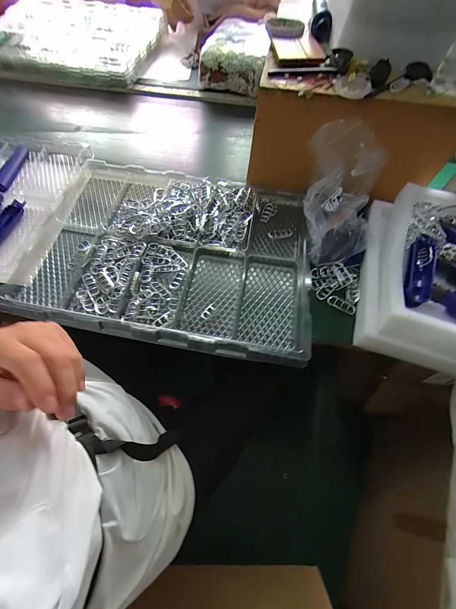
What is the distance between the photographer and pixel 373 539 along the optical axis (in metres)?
0.806

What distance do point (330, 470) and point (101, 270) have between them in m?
1.079

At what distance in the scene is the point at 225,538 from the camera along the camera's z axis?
2.969ft

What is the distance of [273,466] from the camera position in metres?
1.050

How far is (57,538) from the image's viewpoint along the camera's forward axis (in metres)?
0.203

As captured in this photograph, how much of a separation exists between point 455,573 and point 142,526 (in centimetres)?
72.3

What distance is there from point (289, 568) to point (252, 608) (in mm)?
148

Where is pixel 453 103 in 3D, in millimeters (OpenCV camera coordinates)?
(372, -331, 503)

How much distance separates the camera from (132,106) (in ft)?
2.883

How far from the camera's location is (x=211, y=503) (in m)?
0.981

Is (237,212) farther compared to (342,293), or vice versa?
(237,212)

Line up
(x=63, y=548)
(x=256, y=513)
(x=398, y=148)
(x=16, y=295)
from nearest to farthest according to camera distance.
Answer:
(x=63, y=548) < (x=16, y=295) < (x=398, y=148) < (x=256, y=513)

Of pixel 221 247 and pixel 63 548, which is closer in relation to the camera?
pixel 63 548

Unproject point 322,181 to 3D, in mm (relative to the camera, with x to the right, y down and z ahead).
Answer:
(188, -245, 577)

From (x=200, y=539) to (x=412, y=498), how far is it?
2.359 ft

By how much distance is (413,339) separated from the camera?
433mm

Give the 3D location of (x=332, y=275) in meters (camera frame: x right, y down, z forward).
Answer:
(0.202, -0.052, 0.546)

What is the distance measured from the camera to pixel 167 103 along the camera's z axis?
2.988ft

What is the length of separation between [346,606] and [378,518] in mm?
259

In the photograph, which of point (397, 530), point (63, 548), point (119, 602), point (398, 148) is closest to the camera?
point (63, 548)

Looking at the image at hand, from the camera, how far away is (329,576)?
0.797m

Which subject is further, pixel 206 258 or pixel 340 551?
pixel 340 551

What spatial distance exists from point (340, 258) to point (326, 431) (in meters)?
0.807
